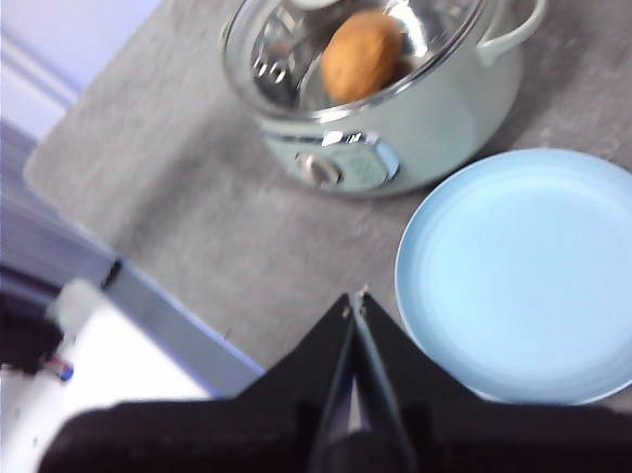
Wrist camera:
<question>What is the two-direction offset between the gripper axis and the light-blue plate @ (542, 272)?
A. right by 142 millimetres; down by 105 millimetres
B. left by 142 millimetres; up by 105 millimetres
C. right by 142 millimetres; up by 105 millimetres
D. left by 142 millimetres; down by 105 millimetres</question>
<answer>A. right by 142 millimetres; down by 105 millimetres</answer>
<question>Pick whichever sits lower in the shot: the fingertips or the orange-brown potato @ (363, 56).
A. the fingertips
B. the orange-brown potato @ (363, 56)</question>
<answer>A. the fingertips</answer>
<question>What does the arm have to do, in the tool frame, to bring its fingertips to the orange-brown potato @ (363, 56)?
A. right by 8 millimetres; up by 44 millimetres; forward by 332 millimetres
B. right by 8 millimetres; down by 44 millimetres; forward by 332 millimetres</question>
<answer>A. right by 8 millimetres; up by 44 millimetres; forward by 332 millimetres</answer>
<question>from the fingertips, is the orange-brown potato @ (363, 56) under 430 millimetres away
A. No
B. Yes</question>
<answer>B. Yes</answer>
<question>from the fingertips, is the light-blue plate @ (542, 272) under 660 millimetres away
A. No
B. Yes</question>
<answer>B. Yes</answer>
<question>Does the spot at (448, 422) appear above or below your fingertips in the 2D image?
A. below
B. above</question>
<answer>A. below</answer>
